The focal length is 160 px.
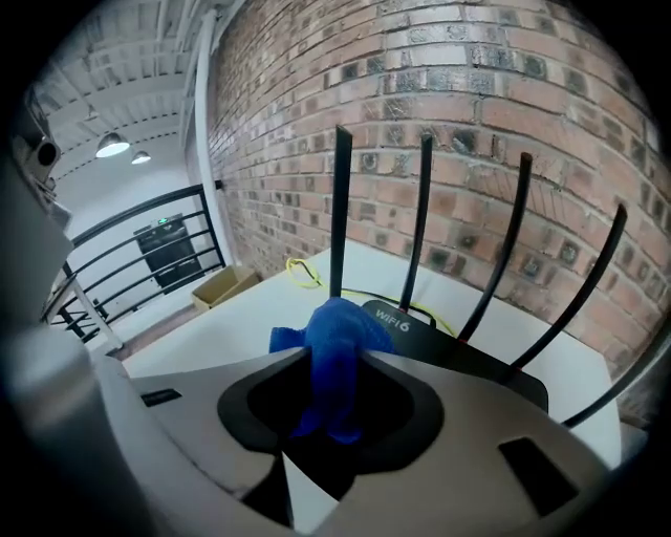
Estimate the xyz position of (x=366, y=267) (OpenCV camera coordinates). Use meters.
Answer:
(0.069, -0.001, 0.346)

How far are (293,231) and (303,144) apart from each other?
347 mm

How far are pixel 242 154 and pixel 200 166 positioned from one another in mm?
506

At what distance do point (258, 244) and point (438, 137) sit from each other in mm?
1089

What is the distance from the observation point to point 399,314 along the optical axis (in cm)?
17.7

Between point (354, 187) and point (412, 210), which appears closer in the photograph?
point (412, 210)

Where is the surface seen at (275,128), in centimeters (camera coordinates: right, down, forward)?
(-23.5, -54.9, 47.9)

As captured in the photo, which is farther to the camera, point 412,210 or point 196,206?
point 196,206

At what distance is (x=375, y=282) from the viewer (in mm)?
304

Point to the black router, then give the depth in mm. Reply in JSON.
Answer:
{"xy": [466, 357], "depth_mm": 123}

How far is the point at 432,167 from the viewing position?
0.252m

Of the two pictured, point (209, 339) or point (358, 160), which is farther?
point (358, 160)

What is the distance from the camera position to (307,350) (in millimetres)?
96

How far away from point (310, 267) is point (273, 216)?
550 millimetres

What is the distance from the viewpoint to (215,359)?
0.534 feet

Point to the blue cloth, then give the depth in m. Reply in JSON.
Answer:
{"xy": [333, 334], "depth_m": 0.099}

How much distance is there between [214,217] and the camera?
1.086 meters

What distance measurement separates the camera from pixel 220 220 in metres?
1.122

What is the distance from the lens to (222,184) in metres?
1.147
